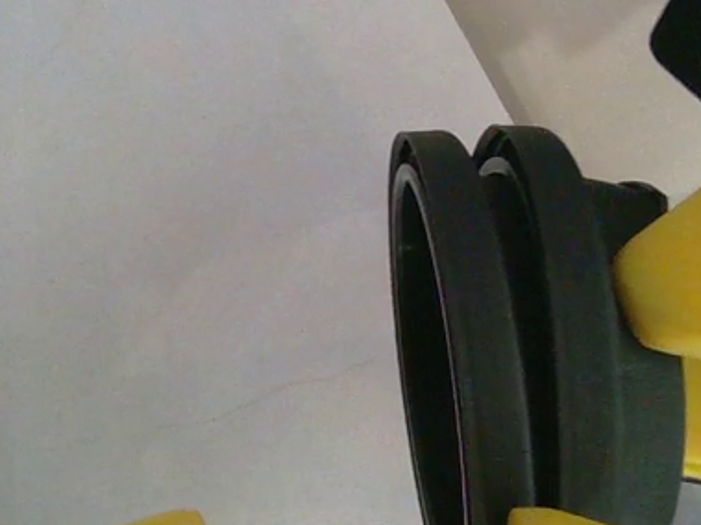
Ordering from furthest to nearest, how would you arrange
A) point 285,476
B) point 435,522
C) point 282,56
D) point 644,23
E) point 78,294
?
point 644,23
point 282,56
point 285,476
point 78,294
point 435,522

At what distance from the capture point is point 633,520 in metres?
0.099

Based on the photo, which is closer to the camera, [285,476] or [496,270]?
[496,270]

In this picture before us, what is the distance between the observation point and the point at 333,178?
297 mm

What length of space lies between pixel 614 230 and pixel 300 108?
194 millimetres

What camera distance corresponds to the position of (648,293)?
0.333 feet

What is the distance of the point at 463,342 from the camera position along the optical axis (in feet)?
0.315

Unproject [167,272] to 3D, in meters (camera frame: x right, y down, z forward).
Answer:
(-0.057, 0.003, 0.224)

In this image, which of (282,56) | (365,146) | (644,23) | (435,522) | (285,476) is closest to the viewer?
(435,522)

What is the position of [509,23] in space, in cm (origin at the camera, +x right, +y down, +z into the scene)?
(9.6, -14.4, 44.0)

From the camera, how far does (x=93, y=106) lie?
0.709 feet

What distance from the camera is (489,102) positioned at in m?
0.423

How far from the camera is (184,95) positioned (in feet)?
0.802

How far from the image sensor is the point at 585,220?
10.1 cm

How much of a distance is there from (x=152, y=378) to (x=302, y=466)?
68mm

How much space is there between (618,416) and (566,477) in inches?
0.41

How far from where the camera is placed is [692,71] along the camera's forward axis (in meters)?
0.186

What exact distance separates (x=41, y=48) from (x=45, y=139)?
0.090 ft

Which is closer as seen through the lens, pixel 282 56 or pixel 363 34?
pixel 282 56

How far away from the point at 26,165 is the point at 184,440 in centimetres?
9.1

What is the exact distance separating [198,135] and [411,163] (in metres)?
0.143

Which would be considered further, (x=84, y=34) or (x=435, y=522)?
(x=84, y=34)

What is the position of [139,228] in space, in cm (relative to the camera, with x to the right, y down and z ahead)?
(-6.4, -1.0, 22.0)
